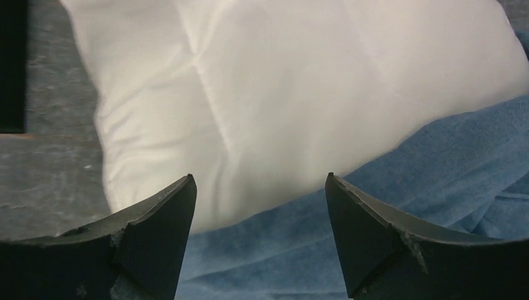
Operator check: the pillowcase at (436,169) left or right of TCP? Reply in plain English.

The pillowcase at (436,169) lies to the gripper's right.

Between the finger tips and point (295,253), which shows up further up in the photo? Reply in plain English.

In the photo, the finger tips appear further up.

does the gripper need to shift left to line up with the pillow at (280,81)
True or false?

False

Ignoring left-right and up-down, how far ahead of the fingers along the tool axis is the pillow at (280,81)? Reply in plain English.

Looking down the gripper's axis, the fingertips are behind the pillow at (280,81) by 8.9 centimetres.

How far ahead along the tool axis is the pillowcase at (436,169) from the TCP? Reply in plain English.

The forward distance from the fingertips along the tool axis to the pillowcase at (436,169) is 1.9 centimetres.

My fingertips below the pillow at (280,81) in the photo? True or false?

True.

